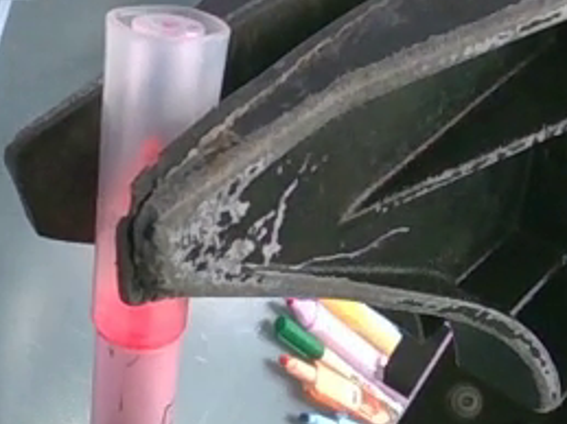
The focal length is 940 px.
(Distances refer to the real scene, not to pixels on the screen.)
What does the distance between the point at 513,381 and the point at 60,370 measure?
0.344 m

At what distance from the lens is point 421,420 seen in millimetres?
226

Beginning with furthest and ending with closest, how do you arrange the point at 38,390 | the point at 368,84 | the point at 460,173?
the point at 38,390
the point at 460,173
the point at 368,84

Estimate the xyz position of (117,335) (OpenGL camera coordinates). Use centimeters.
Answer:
(-2.1, -1.5, -11.4)

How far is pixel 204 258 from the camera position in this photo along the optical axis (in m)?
0.110

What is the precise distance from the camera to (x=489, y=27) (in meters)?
0.114

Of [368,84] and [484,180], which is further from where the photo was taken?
[484,180]

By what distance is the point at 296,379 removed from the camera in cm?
61.4

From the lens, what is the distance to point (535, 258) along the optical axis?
0.160 m

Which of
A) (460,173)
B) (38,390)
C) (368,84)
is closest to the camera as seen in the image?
(368,84)

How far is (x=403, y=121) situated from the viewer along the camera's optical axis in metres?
0.125

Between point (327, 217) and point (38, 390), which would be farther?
point (38, 390)

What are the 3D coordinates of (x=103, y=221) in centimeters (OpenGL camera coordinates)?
(-2.1, -0.1, -10.8)

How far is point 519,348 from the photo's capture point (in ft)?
0.539

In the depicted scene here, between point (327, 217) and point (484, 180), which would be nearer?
point (327, 217)

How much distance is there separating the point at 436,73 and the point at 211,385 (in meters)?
0.454

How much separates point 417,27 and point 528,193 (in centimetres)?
4.9

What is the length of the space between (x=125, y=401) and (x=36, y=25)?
0.447 metres

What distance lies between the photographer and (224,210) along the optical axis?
10.8cm

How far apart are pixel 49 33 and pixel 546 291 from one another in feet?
1.398

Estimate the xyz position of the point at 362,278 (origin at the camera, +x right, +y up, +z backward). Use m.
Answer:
(0.011, -0.010, -0.138)

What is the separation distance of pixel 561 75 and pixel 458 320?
4.4cm

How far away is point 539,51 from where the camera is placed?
0.136m
